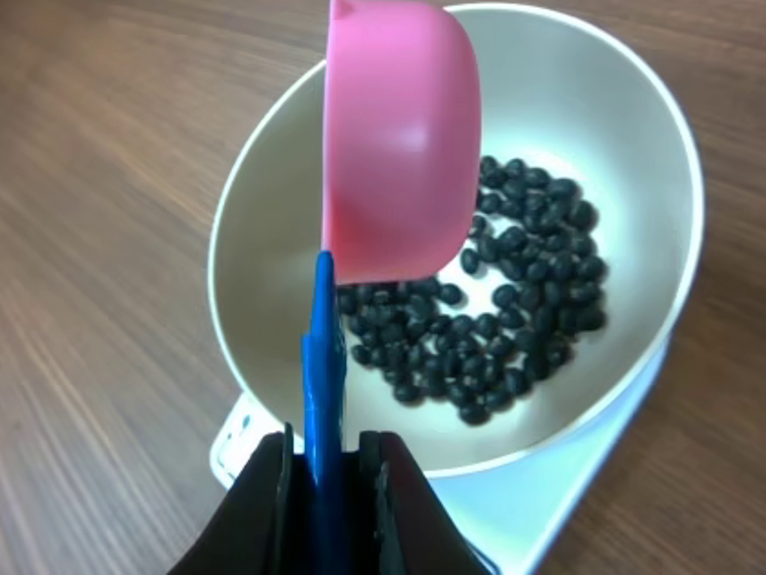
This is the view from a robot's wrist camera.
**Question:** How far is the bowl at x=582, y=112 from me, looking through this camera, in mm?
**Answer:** Approximately 211 mm.

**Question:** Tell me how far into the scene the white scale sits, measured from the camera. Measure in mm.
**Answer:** Approximately 223 mm.

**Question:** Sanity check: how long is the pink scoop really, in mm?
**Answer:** Approximately 64 mm.

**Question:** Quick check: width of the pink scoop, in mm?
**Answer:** Approximately 35 mm.

